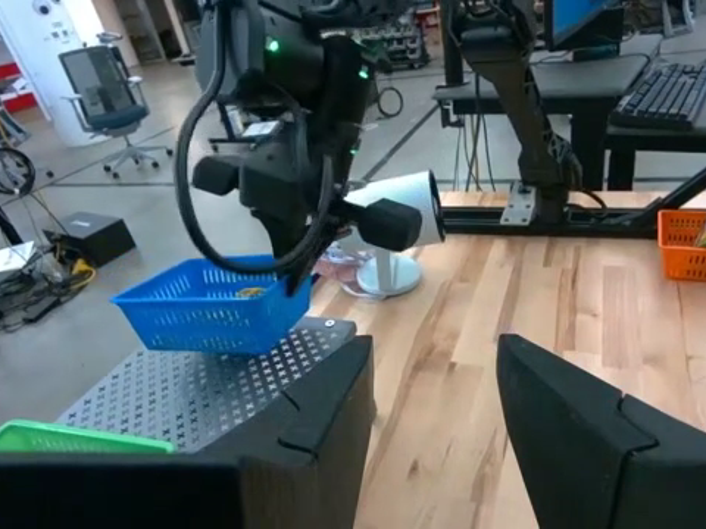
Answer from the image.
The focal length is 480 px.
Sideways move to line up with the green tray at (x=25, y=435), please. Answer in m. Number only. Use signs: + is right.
-0.272
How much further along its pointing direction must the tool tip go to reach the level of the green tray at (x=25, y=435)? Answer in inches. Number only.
6.9
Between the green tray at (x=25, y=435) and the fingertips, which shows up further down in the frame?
the green tray at (x=25, y=435)
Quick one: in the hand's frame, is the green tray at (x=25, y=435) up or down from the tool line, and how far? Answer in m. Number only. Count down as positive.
0.170
